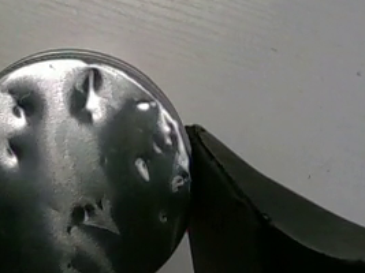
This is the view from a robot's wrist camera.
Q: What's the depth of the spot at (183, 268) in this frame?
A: about 28.7 centimeters
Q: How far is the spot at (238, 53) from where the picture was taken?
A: about 27.3 centimeters
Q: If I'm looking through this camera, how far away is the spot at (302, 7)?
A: about 27.4 centimeters
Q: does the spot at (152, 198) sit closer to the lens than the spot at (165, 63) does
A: yes
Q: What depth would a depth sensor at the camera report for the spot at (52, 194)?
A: about 11.6 centimeters
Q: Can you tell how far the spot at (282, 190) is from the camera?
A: about 10.3 centimeters
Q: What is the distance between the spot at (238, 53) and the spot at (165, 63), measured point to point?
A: about 3.7 centimeters
